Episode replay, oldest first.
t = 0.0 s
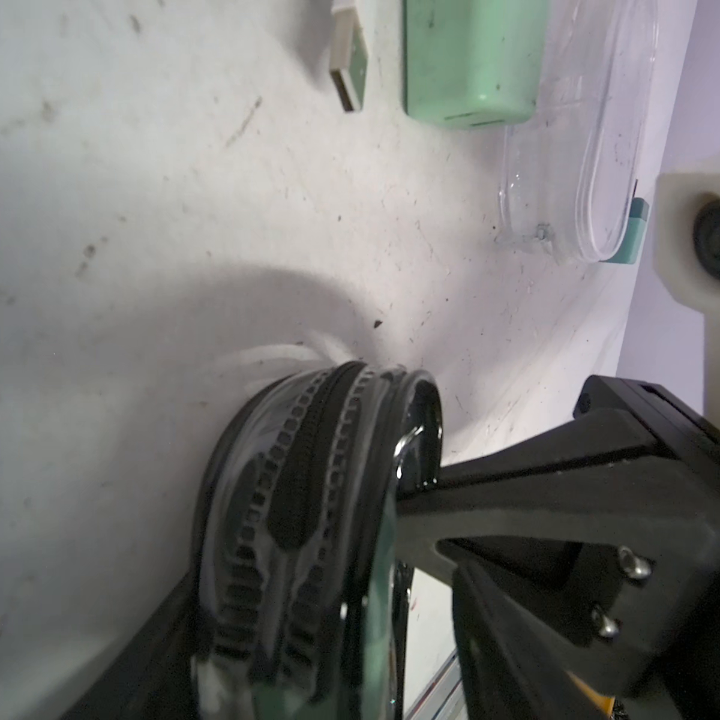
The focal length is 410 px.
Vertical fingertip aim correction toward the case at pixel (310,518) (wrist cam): Up.
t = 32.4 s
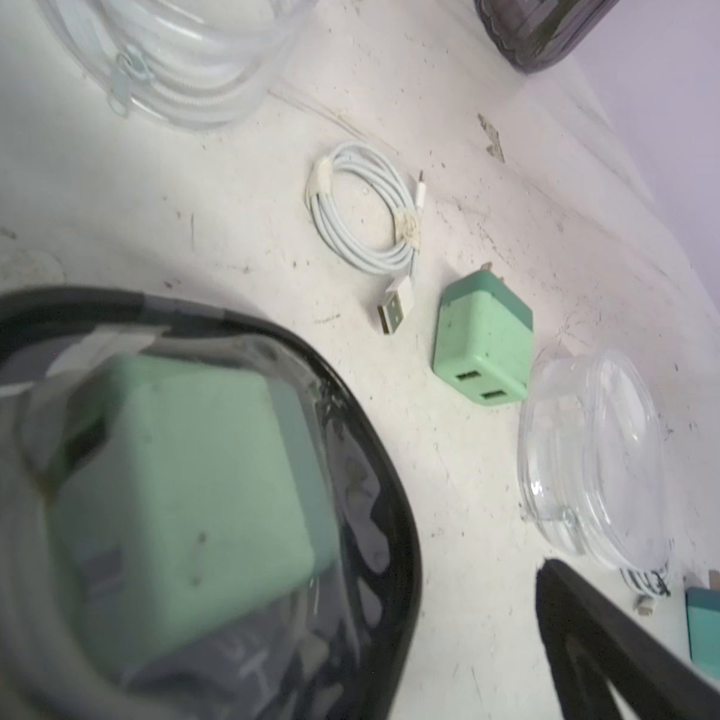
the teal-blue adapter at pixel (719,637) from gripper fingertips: 32.1cm.
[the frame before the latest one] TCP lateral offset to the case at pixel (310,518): 0.5cm to the left.
